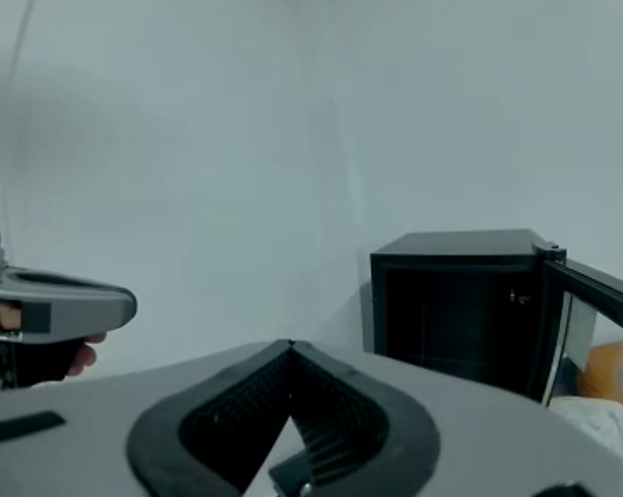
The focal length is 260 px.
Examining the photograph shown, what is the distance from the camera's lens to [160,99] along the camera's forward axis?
0.487 m

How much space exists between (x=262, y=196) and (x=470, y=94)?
71.6cm

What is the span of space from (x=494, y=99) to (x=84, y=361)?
988 mm

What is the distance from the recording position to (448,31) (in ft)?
1.982

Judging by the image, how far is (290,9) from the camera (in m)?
0.832

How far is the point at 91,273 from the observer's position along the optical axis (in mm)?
400

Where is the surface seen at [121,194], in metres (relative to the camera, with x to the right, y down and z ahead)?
(-0.390, -0.103, 0.442)

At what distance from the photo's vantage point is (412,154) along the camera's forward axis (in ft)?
2.559

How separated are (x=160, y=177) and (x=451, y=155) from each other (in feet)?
2.676

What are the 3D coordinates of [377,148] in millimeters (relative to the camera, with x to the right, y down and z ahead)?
(232, -342, 839)

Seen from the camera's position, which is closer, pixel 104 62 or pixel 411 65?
pixel 104 62

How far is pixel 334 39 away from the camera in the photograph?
814mm

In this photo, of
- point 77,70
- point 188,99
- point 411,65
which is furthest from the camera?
point 411,65

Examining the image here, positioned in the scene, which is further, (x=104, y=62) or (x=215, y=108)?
(x=215, y=108)

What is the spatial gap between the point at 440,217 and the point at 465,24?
63.1 centimetres

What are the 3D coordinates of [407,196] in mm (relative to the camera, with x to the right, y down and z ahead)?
(323, -169, 823)

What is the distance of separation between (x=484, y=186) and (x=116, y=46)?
1.040 metres

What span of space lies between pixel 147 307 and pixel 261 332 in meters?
0.359

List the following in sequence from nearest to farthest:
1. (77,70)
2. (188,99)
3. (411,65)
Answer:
(77,70) < (188,99) < (411,65)

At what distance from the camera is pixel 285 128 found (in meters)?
0.829

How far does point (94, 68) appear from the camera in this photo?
353 mm

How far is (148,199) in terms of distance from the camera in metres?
0.491
